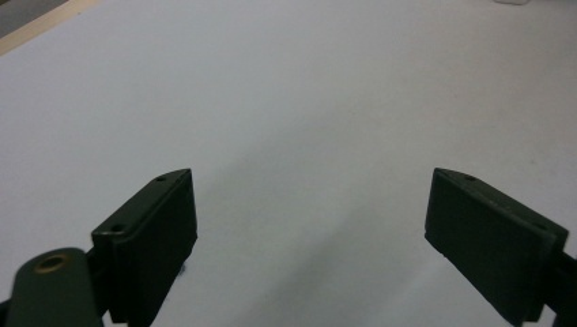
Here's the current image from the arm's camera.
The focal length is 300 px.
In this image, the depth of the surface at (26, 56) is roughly 30.6cm.
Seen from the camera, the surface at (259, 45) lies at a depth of 25.1cm.
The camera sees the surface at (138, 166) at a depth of 20.6cm.
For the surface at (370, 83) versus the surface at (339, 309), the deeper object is the surface at (370, 83).
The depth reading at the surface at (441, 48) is 21.3cm.
